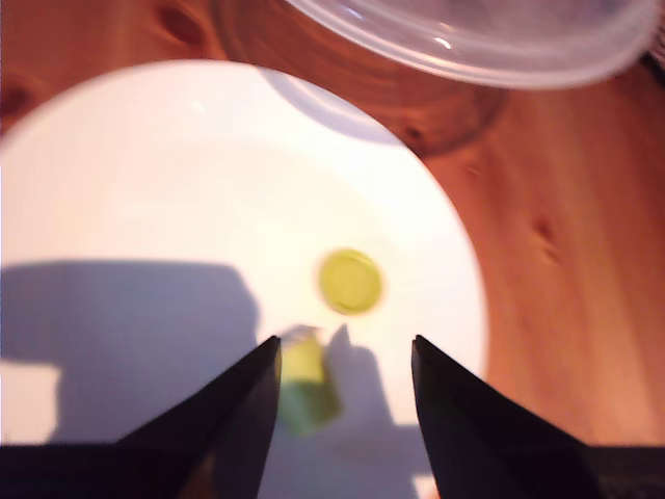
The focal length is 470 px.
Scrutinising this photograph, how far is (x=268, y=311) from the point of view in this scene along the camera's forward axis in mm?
193

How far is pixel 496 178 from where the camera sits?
28.2 cm

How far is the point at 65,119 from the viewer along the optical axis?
6.93 inches

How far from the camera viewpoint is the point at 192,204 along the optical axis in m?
0.20

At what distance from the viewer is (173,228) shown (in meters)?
0.19

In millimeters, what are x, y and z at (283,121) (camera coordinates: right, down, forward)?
(-26, -60, 221)

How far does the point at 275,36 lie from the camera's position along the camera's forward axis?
0.836 ft

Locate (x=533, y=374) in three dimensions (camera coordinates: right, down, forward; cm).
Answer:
(9.9, 6.4, 24.1)

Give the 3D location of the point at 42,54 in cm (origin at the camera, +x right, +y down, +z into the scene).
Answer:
(-12.5, -8.2, 19.9)

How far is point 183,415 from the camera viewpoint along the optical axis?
8.8cm

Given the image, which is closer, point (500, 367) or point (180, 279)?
point (180, 279)

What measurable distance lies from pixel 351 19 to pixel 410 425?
0.496ft

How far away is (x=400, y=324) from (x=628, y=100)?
297mm

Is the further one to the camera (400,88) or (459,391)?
(400,88)

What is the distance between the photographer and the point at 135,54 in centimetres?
21.7

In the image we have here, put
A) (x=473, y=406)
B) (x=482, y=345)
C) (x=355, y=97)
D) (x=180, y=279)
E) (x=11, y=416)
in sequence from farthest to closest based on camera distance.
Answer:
(x=355, y=97) → (x=482, y=345) → (x=180, y=279) → (x=11, y=416) → (x=473, y=406)

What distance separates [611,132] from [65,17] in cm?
34.8

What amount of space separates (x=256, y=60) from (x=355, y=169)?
78mm

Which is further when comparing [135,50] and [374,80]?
[374,80]

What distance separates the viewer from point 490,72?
5.93 inches

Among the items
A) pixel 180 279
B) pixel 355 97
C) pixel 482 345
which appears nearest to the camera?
pixel 180 279

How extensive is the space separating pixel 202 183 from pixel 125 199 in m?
0.03

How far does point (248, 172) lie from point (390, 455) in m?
0.13
